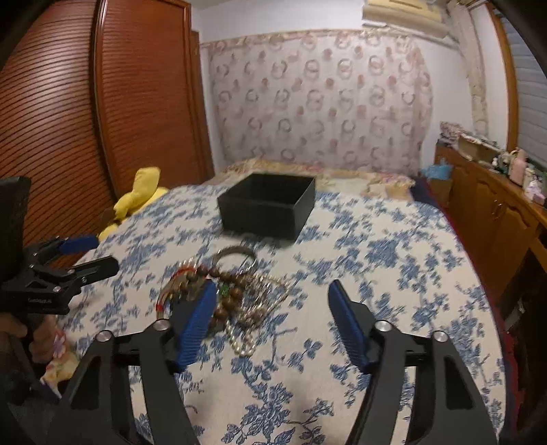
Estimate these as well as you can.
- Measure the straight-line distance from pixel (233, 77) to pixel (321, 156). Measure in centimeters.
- 130.5 centimeters
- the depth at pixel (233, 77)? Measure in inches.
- 70.9 inches
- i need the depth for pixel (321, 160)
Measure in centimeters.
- 209.2 centimeters
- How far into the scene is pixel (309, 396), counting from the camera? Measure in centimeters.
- 13.0 centimeters
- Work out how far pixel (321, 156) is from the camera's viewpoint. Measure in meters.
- 2.063 meters
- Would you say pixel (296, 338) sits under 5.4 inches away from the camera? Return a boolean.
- false
